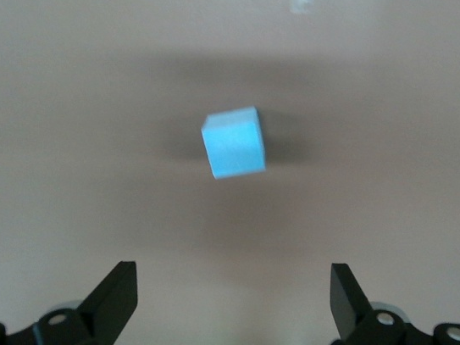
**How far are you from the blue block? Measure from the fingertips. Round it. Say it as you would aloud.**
Nine inches.

